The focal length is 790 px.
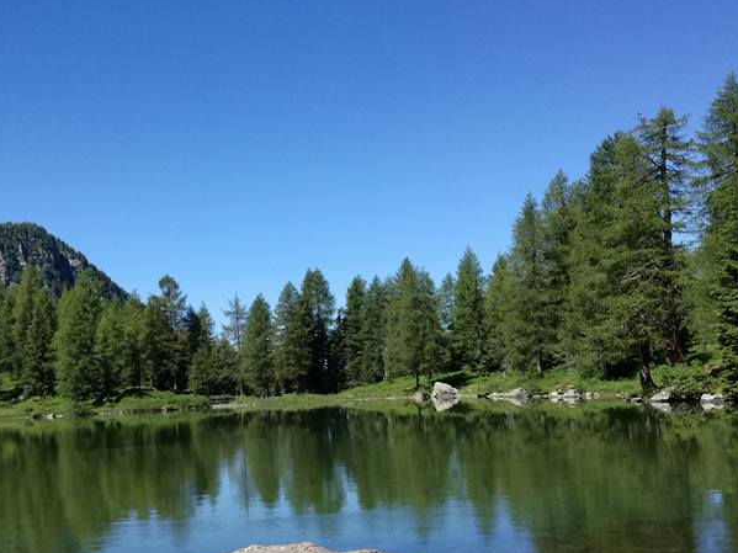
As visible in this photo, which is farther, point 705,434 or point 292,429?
point 292,429

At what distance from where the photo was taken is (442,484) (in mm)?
30897

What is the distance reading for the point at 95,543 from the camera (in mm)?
22588

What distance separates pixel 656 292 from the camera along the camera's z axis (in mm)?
65874

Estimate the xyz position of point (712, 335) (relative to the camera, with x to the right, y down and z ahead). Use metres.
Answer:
(25.18, 4.53, 61.05)

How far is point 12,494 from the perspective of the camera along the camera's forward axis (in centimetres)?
3201

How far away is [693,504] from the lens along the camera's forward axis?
969 inches

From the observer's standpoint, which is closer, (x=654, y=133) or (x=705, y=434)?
(x=705, y=434)

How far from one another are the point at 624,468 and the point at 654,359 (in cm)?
4892

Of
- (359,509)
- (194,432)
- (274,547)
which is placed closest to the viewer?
(274,547)

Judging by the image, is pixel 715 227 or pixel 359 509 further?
pixel 715 227

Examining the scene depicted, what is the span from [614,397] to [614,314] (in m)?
12.3

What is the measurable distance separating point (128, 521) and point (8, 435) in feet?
163

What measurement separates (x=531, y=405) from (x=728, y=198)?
25.5m

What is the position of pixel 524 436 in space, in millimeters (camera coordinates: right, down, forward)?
(9059, 9489, 47034)

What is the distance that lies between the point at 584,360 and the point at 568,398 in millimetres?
5547

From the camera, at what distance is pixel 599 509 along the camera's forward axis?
24.6 metres

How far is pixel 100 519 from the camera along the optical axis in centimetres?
2644

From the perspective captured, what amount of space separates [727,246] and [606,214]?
20119 millimetres

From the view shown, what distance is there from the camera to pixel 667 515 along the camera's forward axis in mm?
23186

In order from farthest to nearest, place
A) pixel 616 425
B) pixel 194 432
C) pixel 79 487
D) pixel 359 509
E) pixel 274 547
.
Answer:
pixel 194 432, pixel 616 425, pixel 79 487, pixel 359 509, pixel 274 547

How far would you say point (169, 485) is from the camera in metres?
33.9

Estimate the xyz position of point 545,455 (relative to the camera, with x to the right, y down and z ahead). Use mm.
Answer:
(8234, 8465, 37671)
